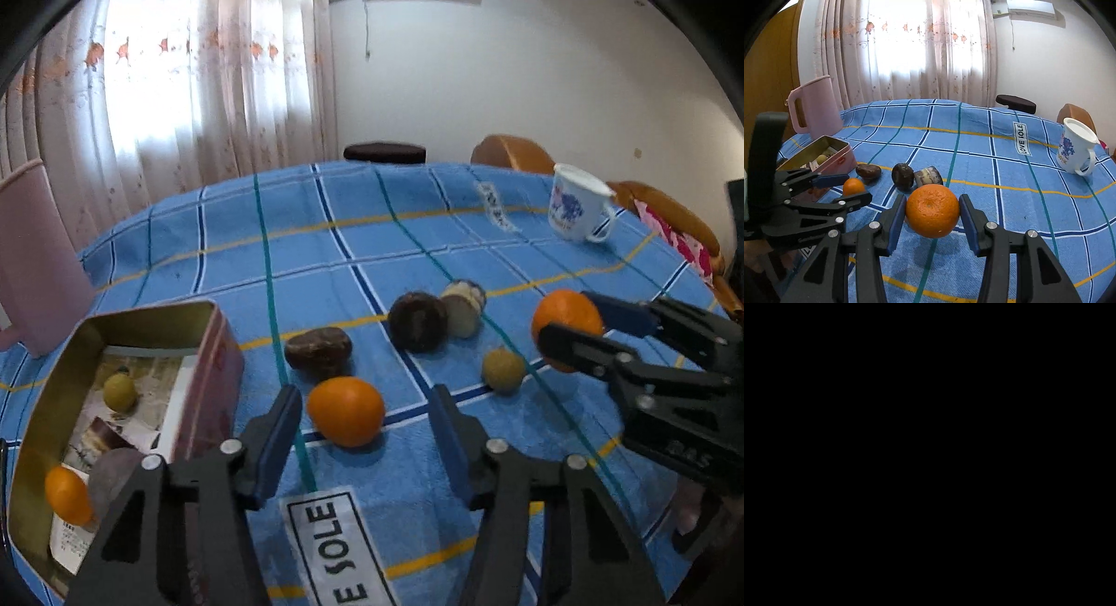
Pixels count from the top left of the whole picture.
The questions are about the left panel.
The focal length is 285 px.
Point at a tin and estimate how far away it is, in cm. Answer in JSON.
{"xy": [218, 335], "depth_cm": 14.5}
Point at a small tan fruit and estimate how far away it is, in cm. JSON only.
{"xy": [503, 370], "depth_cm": 15.0}
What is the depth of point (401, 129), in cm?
200.9
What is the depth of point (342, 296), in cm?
22.9
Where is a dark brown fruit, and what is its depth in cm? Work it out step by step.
Location: (318, 350)
Edge pixels: (288, 362), (352, 346)
Apparent size = √((352 - 288)² + (362 - 346)²) = 66 px
Real size ≈ 3.8 cm
Distance from the camera = focal length · real size / apparent size = 285 · 3.8 / 66 = 16.4 cm
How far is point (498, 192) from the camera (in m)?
0.36
